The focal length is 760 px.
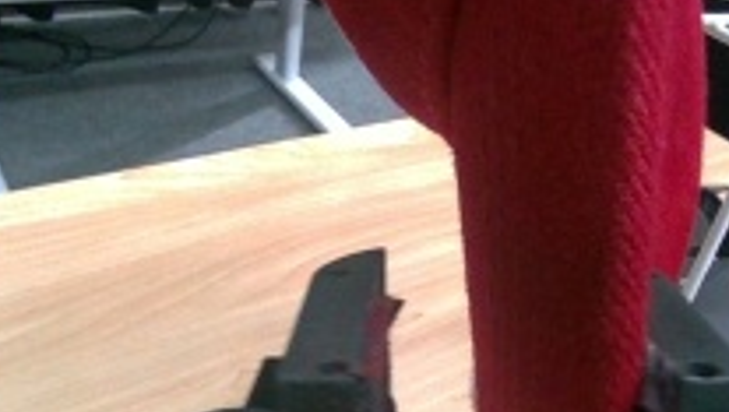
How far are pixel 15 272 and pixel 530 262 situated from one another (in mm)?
366

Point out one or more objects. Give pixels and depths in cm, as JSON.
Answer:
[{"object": "red brim", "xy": [547, 223], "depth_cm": 7.5}]

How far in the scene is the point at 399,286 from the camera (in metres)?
0.422

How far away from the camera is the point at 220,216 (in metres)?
0.454

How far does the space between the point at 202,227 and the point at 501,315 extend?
0.375 meters

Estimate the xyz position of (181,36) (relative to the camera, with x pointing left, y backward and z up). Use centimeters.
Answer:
(47.6, -209.3, 43.7)

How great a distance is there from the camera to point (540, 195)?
0.075 metres

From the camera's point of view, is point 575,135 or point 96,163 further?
point 96,163

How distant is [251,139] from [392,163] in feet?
3.969

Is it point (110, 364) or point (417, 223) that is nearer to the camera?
point (110, 364)

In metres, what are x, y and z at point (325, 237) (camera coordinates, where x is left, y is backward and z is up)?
(0.022, -0.451, -0.019)

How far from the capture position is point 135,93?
181.3 cm

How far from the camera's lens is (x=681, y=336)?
8.2 centimetres

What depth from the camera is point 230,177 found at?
0.492 meters

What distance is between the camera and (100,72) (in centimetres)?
187.5

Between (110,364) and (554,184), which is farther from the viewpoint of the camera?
(110,364)

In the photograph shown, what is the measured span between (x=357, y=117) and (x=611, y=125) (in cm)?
181.0

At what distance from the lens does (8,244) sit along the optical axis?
1.334ft
